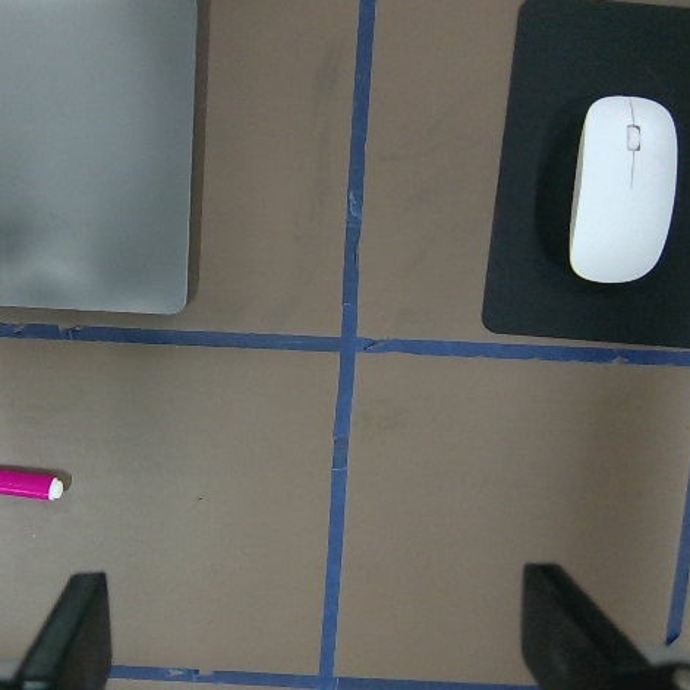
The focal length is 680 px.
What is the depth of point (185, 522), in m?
0.464
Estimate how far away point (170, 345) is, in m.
0.448
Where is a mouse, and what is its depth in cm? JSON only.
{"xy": [627, 154], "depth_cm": 40.2}
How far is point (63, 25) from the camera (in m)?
0.415
